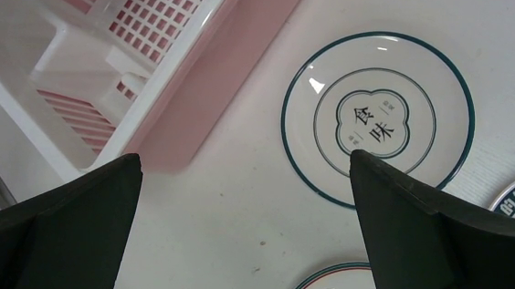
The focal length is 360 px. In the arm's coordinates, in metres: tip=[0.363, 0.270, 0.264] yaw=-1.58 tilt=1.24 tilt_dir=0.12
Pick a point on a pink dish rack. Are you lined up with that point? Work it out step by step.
Pink dish rack: at (112, 55)
Going straight down, the gripper lands at: (337, 207)
Gap right in the image: about -0.263 m
Gap up in the image: about 0.199 m
Image right, in the arm's axes = (cos(yaw), sin(yaw)) = (cos(-1.58), sin(-1.58)) = (-0.009, -1.000)
Image up, in the arm's axes = (-sin(yaw), cos(yaw)) = (1.000, -0.009)
Move = gap right * image right + gap up * image up = -0.263 * (-0.009, -1.000) + 0.199 * (1.000, -0.009) = (0.201, 0.261) m
New position = tip + move = (0.363, 0.270) + (0.201, 0.261) = (0.564, 0.531) m
Distance to move = sqrt(0.201^2 + 0.261^2) = 0.329 m
Lined up (within 0.02 m)? 0.329 >= 0.02, so no
